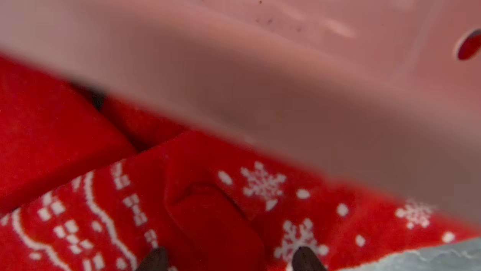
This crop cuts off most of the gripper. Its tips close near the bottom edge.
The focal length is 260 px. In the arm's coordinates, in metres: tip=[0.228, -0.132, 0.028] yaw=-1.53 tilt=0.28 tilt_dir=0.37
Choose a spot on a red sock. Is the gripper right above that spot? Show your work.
Red sock: at (210, 236)
Where the gripper would land: (224, 262)
Offset right in the image ≈ -0.003 m
Offset up in the image ≈ 0.014 m
Image right, in the arm's axes = (cos(yaw), sin(yaw)) = (cos(-1.53), sin(-1.53)) = (0.041, -0.999)
Image up, in the arm's axes = (-sin(yaw), cos(yaw)) = (0.999, 0.041)
Move = offset right * image right + offset up * image up = -0.003 * (0.041, -0.999) + 0.014 * (0.999, 0.041) = (0.014, 0.004) m
Goal = tip + move = (0.228, -0.132) + (0.014, 0.004) = (0.242, -0.128) m
Length of the move = sqrt(0.014^2 + 0.004^2) = 0.015 m
Lined up (within 0.02 m)? 0.015 < 0.02, so yes
